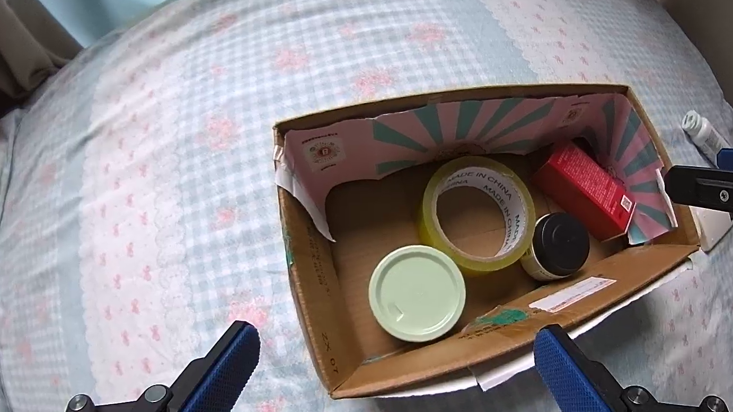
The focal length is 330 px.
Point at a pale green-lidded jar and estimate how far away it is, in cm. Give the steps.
Pixel: (416, 292)
Opposite edges: (389, 334), (444, 253)
Span in pixels = √((444 - 389)² + (334 - 253)²) = 98 px
Physical span ≈ 7.0 cm
Distance from the camera = focal length × physical span / span in pixels = 330 × 7.0 / 98 = 23.6 cm
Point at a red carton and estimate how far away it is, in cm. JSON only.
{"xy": [583, 190], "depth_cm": 26.4}
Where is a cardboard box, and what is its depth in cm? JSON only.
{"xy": [510, 353], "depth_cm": 17.8}
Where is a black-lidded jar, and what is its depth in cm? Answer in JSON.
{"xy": [561, 245], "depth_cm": 24.7}
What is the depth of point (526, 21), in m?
0.378
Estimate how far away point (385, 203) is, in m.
0.289
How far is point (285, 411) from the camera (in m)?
0.241
